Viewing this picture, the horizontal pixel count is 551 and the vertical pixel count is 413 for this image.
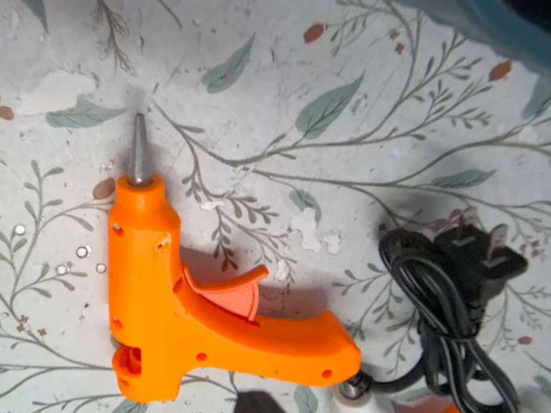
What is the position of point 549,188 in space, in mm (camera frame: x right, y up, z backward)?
(118, 9, -247)

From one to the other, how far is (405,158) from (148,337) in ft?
0.44

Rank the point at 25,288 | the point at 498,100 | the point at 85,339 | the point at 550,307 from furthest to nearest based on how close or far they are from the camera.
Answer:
the point at 550,307, the point at 498,100, the point at 85,339, the point at 25,288

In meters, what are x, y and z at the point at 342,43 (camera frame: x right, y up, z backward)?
(0.024, 0.061, -0.184)

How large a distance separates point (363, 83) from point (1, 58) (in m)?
0.15

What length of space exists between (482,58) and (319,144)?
2.86 inches

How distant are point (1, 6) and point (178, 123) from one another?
8.0 cm

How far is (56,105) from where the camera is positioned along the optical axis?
0.496 feet

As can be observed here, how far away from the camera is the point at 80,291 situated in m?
0.19

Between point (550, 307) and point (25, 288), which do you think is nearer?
point (25, 288)

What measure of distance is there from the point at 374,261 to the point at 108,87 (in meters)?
0.15

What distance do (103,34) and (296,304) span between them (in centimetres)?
15.1

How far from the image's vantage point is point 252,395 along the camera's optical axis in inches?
3.72

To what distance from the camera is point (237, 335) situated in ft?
0.64

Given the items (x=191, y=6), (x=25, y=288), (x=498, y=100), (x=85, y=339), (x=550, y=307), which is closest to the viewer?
(x=191, y=6)

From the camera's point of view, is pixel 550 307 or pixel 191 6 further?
pixel 550 307

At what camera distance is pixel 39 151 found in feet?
0.51

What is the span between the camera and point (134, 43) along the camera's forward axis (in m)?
0.15

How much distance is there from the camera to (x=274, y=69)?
7.02 inches

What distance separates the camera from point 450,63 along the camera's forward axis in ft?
0.67

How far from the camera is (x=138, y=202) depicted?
0.524ft

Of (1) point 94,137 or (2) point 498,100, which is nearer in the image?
(1) point 94,137

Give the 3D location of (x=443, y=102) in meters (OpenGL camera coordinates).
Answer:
(0.066, 0.042, -0.210)
